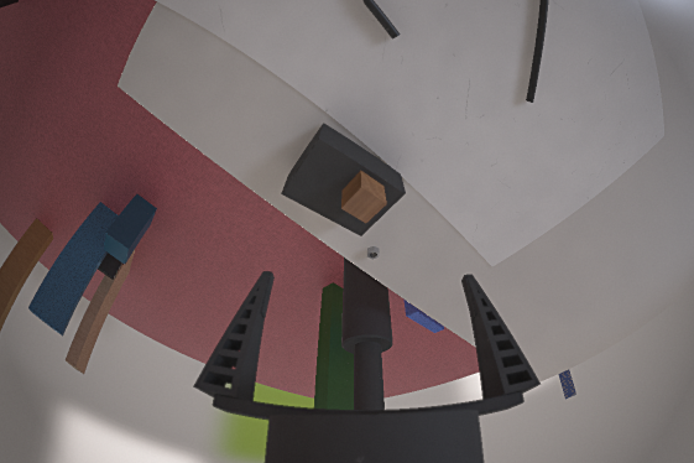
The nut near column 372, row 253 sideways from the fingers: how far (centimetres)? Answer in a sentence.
Compared with the fingertips, the nut near column 372, row 253 sits off to the side by 1.1 centimetres to the right.
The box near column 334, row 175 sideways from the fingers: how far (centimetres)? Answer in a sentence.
Compared with the fingertips, the box near column 334, row 175 sits off to the side by 2.4 centimetres to the left.
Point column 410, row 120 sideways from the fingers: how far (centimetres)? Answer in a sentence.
Compared with the fingertips, point column 410, row 120 sits off to the side by 3.4 centimetres to the right.
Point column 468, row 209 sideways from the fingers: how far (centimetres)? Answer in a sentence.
Compared with the fingertips, point column 468, row 209 sits off to the side by 10.6 centimetres to the right.
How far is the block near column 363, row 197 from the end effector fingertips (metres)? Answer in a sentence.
From the end effector fingertips to the block near column 363, row 197 it is 0.061 metres.
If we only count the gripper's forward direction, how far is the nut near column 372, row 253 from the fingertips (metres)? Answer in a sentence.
The along-axis distance from the fingertips to the nut near column 372, row 253 works out to 0.114 metres.
